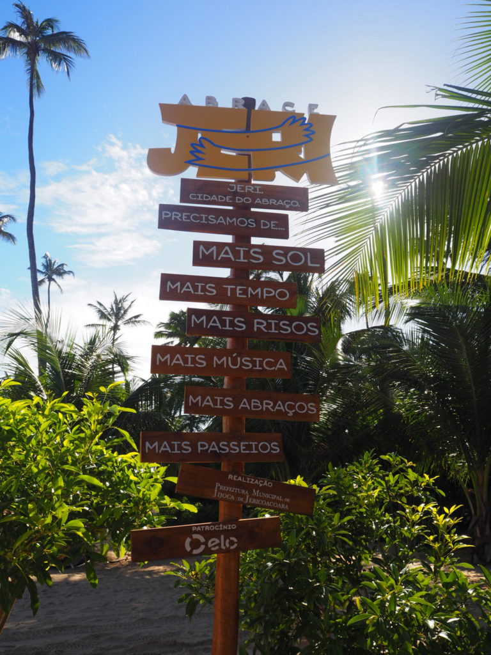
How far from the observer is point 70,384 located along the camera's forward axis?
32.9 ft

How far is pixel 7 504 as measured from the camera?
228cm

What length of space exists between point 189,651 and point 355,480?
2140mm

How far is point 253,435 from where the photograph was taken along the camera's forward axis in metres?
3.55

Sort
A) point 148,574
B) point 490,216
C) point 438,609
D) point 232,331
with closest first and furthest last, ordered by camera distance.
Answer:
point 438,609 → point 490,216 → point 232,331 → point 148,574

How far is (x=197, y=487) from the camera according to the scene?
3.33m

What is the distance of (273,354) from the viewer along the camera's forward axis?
3680mm

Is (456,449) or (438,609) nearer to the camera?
(438,609)

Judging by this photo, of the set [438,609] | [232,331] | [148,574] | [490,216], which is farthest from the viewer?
[148,574]

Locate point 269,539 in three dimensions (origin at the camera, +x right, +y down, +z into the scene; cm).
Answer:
(16, 139, 335)

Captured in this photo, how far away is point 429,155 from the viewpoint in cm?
291

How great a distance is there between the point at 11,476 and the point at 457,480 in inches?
379

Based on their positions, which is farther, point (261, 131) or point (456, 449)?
point (456, 449)

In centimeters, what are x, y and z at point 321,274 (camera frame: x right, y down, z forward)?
(58, -41, 395)

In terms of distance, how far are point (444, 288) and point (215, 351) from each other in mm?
4325

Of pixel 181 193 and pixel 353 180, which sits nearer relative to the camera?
pixel 353 180

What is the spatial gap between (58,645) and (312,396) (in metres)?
3.35

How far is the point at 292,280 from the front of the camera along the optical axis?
497 inches

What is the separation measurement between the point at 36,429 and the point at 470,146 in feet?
9.40

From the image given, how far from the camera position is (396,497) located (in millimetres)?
3906

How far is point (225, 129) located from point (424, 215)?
6.25ft

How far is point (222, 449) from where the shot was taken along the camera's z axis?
3.45 meters

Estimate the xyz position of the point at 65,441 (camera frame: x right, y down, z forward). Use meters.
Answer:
(-0.94, 0.59, 2.67)
